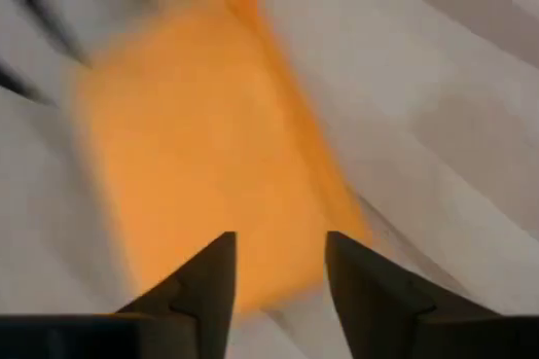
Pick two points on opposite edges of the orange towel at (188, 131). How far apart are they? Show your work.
Physical size: about 21.7 cm
Edges: (139, 30), (272, 302)
Size in pixels = sqrt((272 - 139)^2 + (302 - 30)^2) = 303 px
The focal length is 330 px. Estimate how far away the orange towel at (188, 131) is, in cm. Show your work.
Depth = focal length * physical size / size in pixels = 330 * 21.7 / 303 = 23.6 cm
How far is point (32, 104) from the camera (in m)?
0.267
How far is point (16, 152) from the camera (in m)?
0.266
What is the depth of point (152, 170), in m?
0.234
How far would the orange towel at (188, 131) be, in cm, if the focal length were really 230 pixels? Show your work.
Depth = focal length * physical size / size in pixels = 230 * 21.7 / 303 = 16.5 cm
